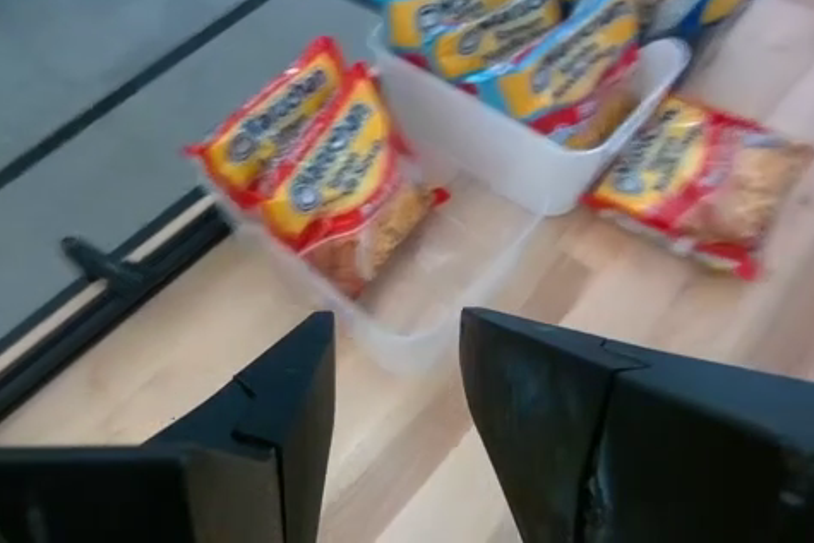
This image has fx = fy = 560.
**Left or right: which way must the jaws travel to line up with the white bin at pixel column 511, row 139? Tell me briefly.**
From what I can see, right.

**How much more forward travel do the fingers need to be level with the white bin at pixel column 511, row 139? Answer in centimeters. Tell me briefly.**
Still 27.6 cm.

